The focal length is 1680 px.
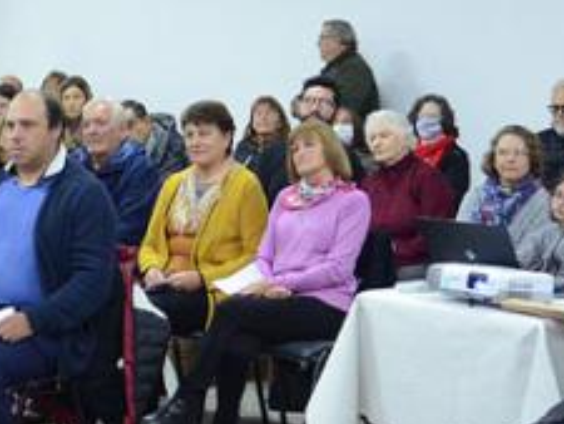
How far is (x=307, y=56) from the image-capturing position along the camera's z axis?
975 cm

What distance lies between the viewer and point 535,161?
6252 mm

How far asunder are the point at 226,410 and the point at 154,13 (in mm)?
5578

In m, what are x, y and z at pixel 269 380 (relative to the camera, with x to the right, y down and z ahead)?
(-0.04, 0.59, 5.91)

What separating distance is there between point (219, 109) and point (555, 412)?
249cm

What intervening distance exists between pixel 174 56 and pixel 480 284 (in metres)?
6.68

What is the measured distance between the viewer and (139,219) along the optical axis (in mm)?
6235

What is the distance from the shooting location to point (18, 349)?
15.6 ft

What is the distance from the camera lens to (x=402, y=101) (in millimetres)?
9179

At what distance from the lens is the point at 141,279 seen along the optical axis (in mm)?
5928

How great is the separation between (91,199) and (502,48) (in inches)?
166

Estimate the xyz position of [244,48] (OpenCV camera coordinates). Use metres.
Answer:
(-0.23, -0.98, 10.14)

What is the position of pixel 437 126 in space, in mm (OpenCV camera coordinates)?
(760, -417, 8241)

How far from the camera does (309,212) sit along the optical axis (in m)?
5.60

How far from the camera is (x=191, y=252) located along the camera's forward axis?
5844 mm

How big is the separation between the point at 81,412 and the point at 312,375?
2.93ft

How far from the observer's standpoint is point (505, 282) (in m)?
4.13
